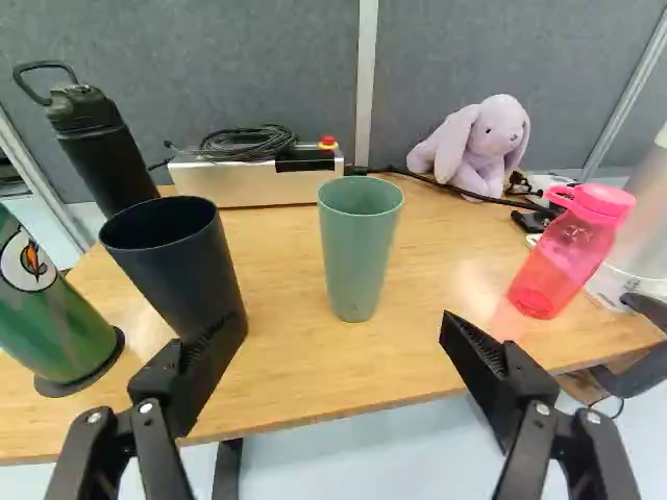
**Question:** If this photo were rotated 180 degrees, which side would the dark cup at (183,268) be on, left or right?
A: left
B: right
**Answer:** B: right

**Question:** In a copy of this image mirrored top-to-bottom, is the plush rabbit to the right or left of the dark cup at (183,268)?
A: right
B: left
**Answer:** A: right

**Question:** To set a block down between the green cup at (360,207) and the pink bottle at (575,244) in the image, which side of the green cup at (360,207) should it go on, right or left?
A: right
B: left
**Answer:** A: right

**Question:** If both were the same real size, which would look smaller in the photo: the black bottle at (94,134) or the plush rabbit?
A: the plush rabbit
B: the black bottle
**Answer:** A: the plush rabbit

**Question:** Taking x as the pixel column, increasing rightward, which object would argmin over x return: the plush rabbit or the black bottle at (94,134)?
A: the plush rabbit
B: the black bottle
**Answer:** B: the black bottle

**Question:** Would turning the camera right swing it toward or away from the black bottle at (94,134)?
A: away from
B: toward
**Answer:** A: away from

